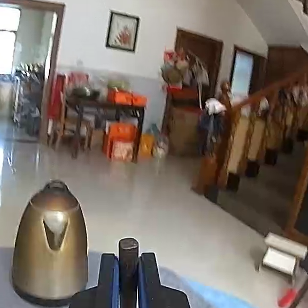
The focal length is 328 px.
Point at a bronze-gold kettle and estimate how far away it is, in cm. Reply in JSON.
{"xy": [50, 243], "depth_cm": 56.6}
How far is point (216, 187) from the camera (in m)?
3.319
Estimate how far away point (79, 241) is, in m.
0.602
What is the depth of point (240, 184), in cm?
329.9
